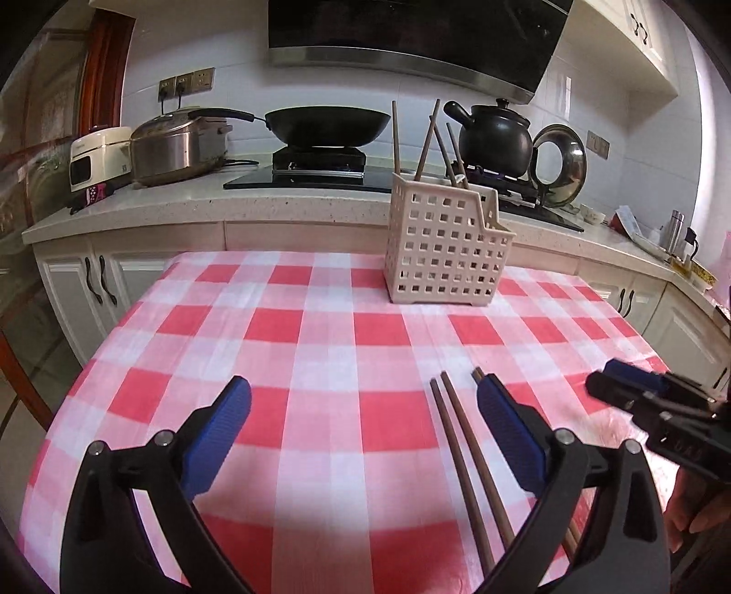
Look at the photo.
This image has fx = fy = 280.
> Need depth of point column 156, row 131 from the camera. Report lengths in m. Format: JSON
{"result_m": 0.461}
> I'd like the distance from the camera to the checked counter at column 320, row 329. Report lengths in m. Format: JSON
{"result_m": 0.288}
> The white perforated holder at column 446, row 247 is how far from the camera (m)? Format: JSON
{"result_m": 0.305}
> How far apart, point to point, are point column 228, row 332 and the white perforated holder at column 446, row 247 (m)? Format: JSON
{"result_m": 0.253}
